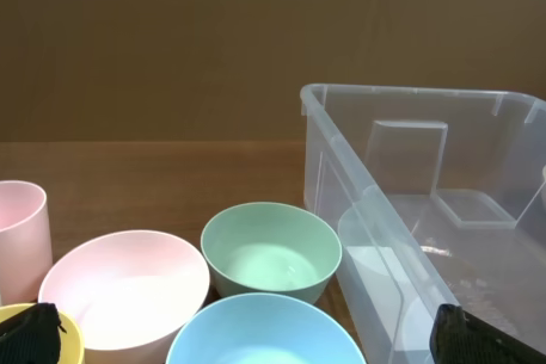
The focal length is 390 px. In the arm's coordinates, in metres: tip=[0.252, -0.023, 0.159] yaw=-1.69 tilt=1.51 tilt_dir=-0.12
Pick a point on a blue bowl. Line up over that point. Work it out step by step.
Blue bowl: at (262, 347)
Going straight down, the gripper lands: below the image
Offset right in the image ≈ 0.020 m
Offset up in the image ≈ 0.119 m
Image right, in the arm's axes = (cos(yaw), sin(yaw)) = (cos(-1.69), sin(-1.69)) = (-0.119, -0.993)
Image up, in the arm's axes = (-sin(yaw), cos(yaw)) = (0.993, -0.119)
Move = offset right * image right + offset up * image up = 0.020 * (-0.119, -0.993) + 0.119 * (0.993, -0.119) = (0.116, -0.034) m
New position = tip + move = (0.252, -0.023) + (0.116, -0.034) = (0.368, -0.057) m
Length of the move = sqrt(0.116^2 + (-0.034)^2) = 0.121 m
Lined up before the move (within 0.02 m)? 0.121 >= 0.02, so no
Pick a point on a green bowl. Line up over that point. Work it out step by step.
Green bowl: at (273, 251)
Going straight down, the gripper lands: below the image
Offset right in the image ≈ 0.034 m
Offset up in the image ≈ 0.236 m
Image right, in the arm's axes = (cos(yaw), sin(yaw)) = (cos(-1.69), sin(-1.69)) = (-0.119, -0.993)
Image up, in the arm's axes = (-sin(yaw), cos(yaw)) = (0.993, -0.119)
Move = offset right * image right + offset up * image up = 0.034 * (-0.119, -0.993) + 0.236 * (0.993, -0.119) = (0.230, -0.062) m
New position = tip + move = (0.252, -0.023) + (0.230, -0.062) = (0.482, -0.085) m
Length of the move = sqrt(0.230^2 + (-0.062)^2) = 0.238 m
Lined up before the move (within 0.02 m)? 0.238 >= 0.02, so no
